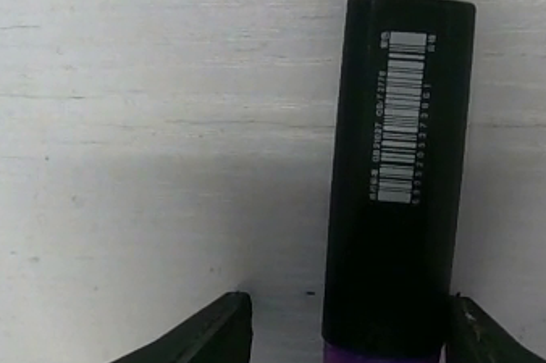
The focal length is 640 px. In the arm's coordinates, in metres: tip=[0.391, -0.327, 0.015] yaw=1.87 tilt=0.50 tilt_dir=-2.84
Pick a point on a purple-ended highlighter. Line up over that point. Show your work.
Purple-ended highlighter: at (406, 63)
Going straight down, the gripper lands at: (344, 309)
Error right in the picture ≈ 0.013 m
Error up in the picture ≈ 0.058 m
Picture right, in the arm's axes = (cos(yaw), sin(yaw)) = (cos(1.87), sin(1.87)) = (-0.295, 0.956)
Picture up, in the arm's axes = (-sin(yaw), cos(yaw)) = (-0.956, -0.295)
Move = error right × picture right + error up × picture up = 0.013 × (-0.295, 0.956) + 0.058 × (-0.956, -0.295) = (-0.059, -0.005) m
Goal = tip + move = (0.391, -0.327) + (-0.059, -0.005) = (0.332, -0.332) m
Length of the move = √((-0.059)² + (-0.005)²) = 0.059 m
Lined up before moving (within 0.02 m)? 0.059 ≥ 0.02, so no
